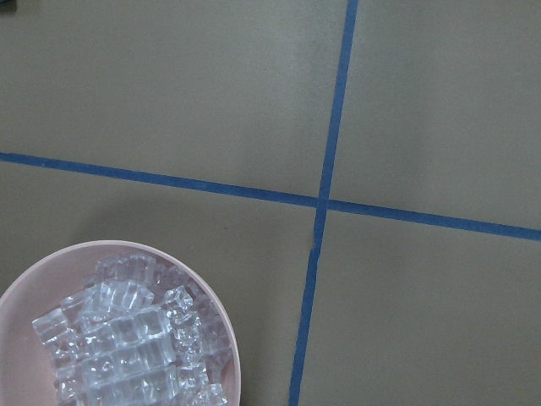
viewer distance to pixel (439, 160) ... 15in.
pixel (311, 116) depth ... 15in.
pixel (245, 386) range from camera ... 15in.
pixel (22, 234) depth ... 16in.
